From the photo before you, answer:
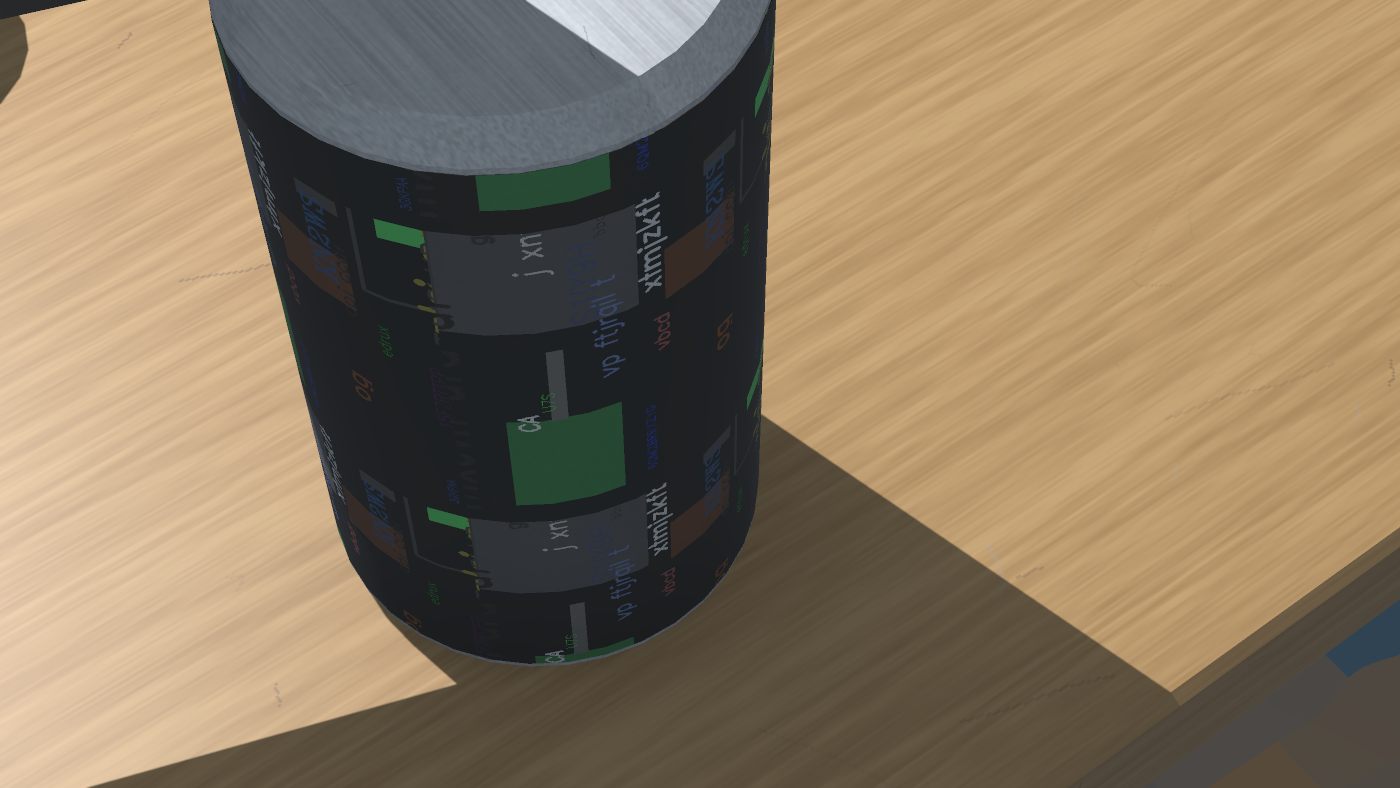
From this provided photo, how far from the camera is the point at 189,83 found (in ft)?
1.370

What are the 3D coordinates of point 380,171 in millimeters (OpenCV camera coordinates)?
(-35, -24, 256)

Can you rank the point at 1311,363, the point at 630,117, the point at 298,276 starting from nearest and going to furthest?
the point at 630,117, the point at 298,276, the point at 1311,363

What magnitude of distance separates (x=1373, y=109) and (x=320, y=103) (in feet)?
0.742

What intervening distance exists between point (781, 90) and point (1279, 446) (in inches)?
4.28

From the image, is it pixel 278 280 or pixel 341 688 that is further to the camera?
pixel 341 688

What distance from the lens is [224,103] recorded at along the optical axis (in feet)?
1.362

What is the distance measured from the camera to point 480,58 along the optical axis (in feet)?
0.842

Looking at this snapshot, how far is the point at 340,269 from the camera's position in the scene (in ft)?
0.907

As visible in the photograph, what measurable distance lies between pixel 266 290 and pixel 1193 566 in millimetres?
158

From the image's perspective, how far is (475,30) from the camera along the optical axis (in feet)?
0.850

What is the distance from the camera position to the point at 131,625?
0.355 meters

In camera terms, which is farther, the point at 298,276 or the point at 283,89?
the point at 298,276

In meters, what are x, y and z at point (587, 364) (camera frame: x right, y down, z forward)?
(-0.014, -0.004, 0.286)

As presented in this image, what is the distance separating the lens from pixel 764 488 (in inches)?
14.54

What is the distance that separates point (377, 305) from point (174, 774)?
99 millimetres

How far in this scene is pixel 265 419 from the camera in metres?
0.377
